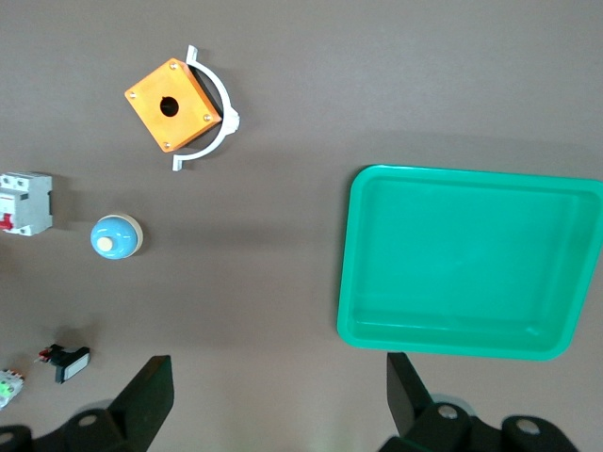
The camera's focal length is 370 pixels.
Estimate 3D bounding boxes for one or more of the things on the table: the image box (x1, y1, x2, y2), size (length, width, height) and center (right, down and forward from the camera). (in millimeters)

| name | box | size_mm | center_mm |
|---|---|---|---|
| white curved plastic bracket | [172, 45, 240, 171] | [148, 73, 21] | [-114, -138, 459] |
| blue round button | [90, 216, 142, 260] | [58, 53, 42] | [-250, 13, 499] |

